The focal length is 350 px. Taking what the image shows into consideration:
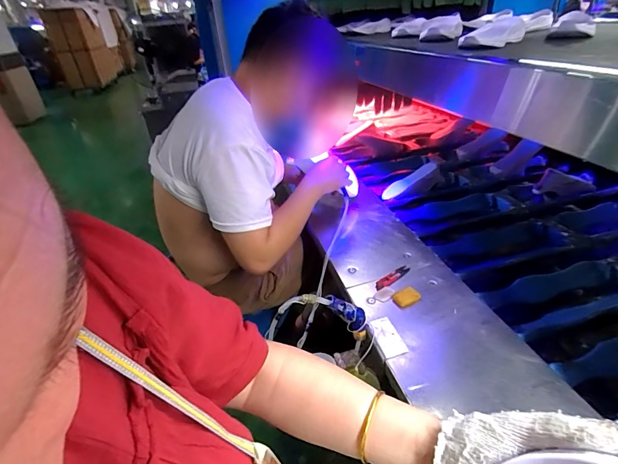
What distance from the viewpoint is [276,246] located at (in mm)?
781

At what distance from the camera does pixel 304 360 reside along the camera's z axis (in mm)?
361

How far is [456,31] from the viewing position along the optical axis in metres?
1.027

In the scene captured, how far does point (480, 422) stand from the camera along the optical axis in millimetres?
274

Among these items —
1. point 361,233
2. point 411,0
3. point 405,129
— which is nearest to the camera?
point 361,233

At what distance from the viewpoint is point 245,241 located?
749 millimetres

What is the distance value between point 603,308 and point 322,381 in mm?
705

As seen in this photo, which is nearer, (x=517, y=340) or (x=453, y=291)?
(x=517, y=340)

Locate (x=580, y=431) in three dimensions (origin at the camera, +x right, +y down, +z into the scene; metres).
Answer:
(0.176, 0.129, 0.230)

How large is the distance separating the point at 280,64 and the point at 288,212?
1.265ft

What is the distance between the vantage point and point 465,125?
1802mm

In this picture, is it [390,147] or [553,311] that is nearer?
[553,311]

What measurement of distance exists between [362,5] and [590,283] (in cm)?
122.8

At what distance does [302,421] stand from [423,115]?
6.993 feet

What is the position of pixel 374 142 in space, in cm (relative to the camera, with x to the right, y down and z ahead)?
(29.0, -39.8, 158.6)

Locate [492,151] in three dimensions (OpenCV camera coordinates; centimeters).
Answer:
(80.0, -35.1, 154.7)

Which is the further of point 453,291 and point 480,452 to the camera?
point 453,291

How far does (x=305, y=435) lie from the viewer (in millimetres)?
339

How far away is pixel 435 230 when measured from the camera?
1.079 m

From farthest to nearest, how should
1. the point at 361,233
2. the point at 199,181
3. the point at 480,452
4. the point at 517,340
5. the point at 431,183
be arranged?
the point at 431,183, the point at 361,233, the point at 199,181, the point at 517,340, the point at 480,452

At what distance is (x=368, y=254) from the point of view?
2.911ft

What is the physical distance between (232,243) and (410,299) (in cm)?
39.0

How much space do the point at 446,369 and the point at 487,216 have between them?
2.116 ft
